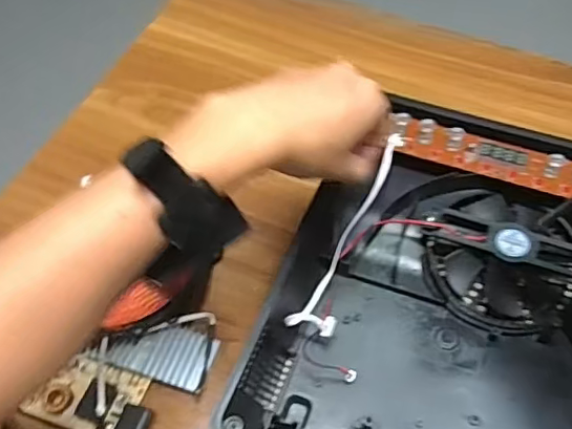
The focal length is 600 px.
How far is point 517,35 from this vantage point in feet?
7.53

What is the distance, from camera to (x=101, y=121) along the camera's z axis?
0.63 metres

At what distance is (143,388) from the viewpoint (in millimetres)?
460

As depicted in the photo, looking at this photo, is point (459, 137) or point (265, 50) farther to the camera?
point (265, 50)

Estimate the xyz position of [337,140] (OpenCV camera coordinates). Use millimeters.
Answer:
(32, -45, 371)

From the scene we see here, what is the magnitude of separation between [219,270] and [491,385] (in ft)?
0.81

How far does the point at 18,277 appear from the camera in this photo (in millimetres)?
293

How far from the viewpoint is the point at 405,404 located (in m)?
0.43

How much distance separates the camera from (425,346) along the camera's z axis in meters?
0.46

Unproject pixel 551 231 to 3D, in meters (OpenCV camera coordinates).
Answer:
(0.228, 0.015, 0.511)

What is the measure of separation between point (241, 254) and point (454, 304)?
19.4 centimetres

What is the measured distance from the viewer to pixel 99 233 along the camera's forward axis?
12.05 inches

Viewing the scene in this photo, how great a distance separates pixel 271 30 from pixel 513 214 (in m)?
0.34

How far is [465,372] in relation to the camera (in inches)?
17.48

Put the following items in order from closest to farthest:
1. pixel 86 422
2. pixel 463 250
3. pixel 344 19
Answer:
pixel 86 422, pixel 463 250, pixel 344 19

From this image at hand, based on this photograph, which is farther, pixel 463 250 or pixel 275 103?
pixel 463 250

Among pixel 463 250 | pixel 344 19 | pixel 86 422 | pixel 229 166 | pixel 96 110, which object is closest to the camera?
pixel 229 166

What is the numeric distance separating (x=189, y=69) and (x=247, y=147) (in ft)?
1.22

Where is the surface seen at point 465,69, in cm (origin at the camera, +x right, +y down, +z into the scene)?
(19.1, -15.3, 64.7)

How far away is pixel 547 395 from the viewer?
1.418 feet

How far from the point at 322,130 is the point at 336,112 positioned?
0.055 ft

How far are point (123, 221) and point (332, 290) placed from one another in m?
0.22
